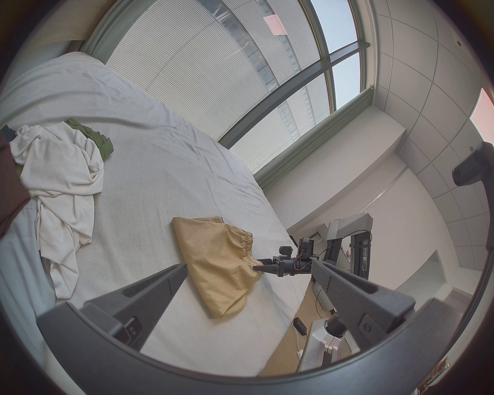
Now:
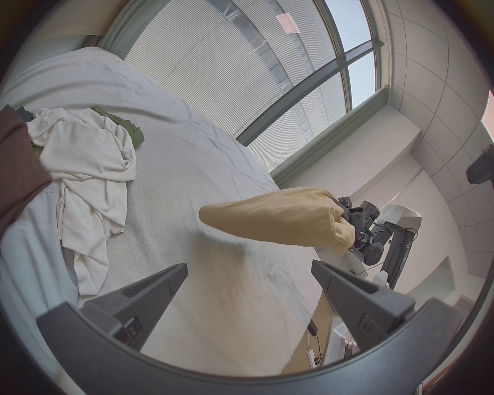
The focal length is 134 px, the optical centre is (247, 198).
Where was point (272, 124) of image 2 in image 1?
[255, 126]
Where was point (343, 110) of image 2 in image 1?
[328, 110]
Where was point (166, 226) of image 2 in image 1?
[131, 236]
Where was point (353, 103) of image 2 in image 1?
[337, 104]
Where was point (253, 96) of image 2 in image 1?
[235, 98]
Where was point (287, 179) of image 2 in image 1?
[273, 179]
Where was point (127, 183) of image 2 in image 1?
[94, 195]
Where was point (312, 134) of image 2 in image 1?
[295, 135]
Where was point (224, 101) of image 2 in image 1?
[205, 103]
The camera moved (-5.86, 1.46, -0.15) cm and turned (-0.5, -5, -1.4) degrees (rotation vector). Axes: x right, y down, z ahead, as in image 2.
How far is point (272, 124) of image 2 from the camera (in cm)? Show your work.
Match in image 1: (255, 126)
Lens distortion: too large to triangulate
Depth by eye ≈ 137.3 cm
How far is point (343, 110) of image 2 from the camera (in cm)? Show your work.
Match in image 1: (328, 110)
Lens distortion: too large to triangulate
Depth by eye ≈ 151.0 cm
